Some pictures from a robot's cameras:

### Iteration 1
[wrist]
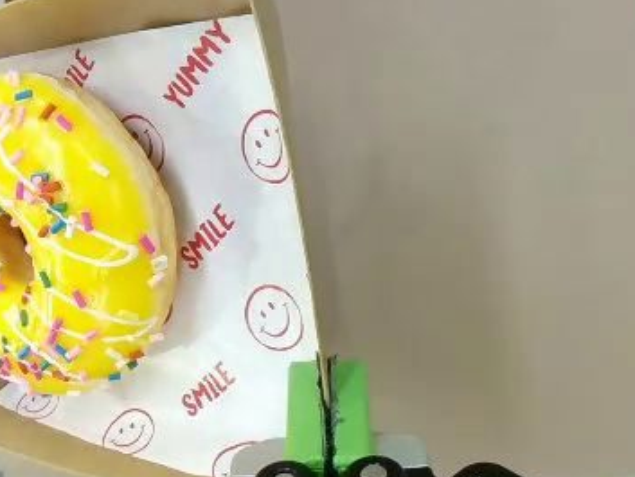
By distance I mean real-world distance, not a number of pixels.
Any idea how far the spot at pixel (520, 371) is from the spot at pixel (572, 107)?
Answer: 0.159 m.
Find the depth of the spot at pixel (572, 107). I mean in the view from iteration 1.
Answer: 0.351 m.

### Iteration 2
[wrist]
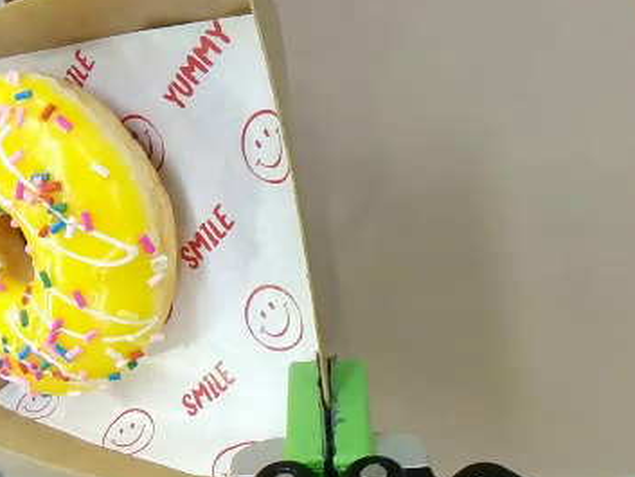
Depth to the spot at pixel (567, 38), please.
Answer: 0.347 m.
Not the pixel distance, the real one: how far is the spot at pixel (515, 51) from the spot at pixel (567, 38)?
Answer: 0.032 m.
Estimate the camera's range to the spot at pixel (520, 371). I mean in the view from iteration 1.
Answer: 0.375 m.
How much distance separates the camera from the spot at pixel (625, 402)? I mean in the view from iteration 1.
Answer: 0.356 m.
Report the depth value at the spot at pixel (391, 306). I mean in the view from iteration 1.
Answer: 0.398 m.
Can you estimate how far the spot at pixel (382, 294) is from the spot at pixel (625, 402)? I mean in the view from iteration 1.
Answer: 0.165 m.
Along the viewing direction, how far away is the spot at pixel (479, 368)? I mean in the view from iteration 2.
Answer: 0.383 m.
